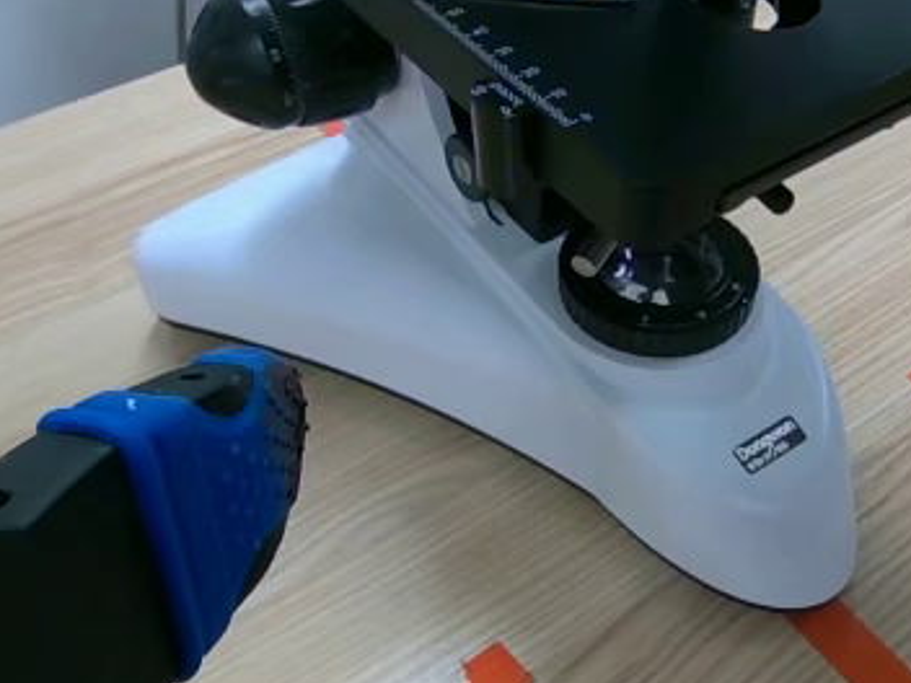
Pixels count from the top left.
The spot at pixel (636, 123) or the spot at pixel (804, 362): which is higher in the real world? the spot at pixel (636, 123)
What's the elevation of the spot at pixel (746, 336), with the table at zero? 73 mm
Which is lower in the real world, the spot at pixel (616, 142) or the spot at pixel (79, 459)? the spot at pixel (616, 142)
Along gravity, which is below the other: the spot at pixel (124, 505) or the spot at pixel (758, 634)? the spot at pixel (758, 634)
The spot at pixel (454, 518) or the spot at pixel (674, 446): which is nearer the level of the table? the spot at pixel (454, 518)
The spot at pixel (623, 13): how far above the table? 188 mm
